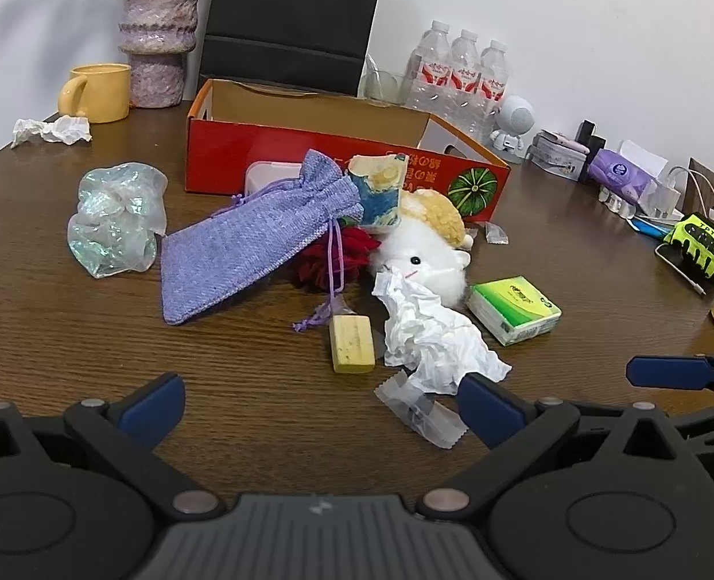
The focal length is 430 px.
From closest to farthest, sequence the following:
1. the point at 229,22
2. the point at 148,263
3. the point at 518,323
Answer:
the point at 148,263 < the point at 518,323 < the point at 229,22

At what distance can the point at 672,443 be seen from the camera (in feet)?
0.23

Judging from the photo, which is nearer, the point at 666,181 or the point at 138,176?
the point at 138,176

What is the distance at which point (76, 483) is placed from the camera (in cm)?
5.4

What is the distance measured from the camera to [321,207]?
257mm

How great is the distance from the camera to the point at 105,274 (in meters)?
0.24

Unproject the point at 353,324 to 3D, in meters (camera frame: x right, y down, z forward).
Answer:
(-0.002, 0.019, 0.243)

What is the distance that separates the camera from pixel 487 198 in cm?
44.7

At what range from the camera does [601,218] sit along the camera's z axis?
0.66 metres

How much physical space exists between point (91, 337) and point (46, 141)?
1.251 ft

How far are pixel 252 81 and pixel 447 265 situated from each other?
1.641ft

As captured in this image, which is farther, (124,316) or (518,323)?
(518,323)

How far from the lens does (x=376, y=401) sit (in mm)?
223

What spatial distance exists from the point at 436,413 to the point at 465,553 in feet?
0.56

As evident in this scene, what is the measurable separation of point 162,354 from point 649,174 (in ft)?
2.79

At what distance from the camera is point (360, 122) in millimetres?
589

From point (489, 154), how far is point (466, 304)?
0.771 feet

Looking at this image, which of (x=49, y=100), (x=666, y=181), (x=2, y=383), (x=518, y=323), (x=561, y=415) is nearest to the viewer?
(x=561, y=415)

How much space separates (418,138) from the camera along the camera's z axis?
2.043 ft

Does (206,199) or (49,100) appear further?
(49,100)

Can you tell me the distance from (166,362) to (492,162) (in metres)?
0.41

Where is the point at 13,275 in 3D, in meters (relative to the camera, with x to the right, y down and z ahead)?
(-0.231, -0.007, 0.221)

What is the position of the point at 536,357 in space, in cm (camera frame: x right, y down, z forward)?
(13.1, 5.0, 29.0)
